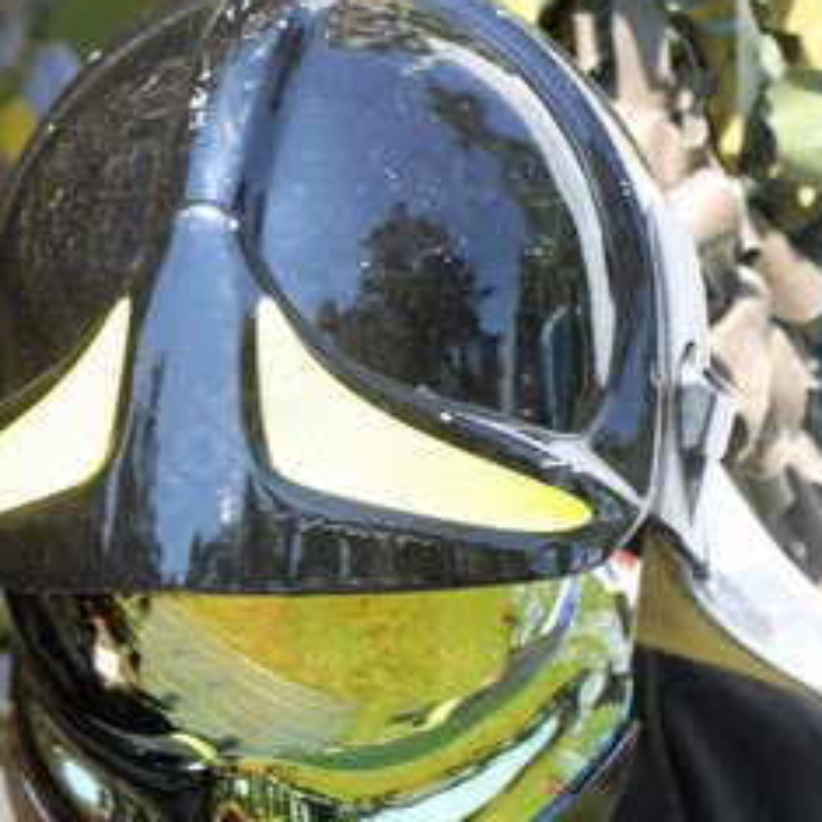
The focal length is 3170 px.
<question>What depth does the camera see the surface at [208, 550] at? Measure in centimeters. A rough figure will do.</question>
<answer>105 cm</answer>
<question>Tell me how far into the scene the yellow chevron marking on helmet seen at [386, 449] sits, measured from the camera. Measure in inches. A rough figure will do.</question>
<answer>42 in</answer>
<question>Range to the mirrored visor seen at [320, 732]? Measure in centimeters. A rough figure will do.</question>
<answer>113 cm</answer>
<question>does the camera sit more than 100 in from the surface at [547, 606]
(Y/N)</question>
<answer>N</answer>
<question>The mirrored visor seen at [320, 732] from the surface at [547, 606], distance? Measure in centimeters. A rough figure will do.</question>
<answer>9 cm</answer>
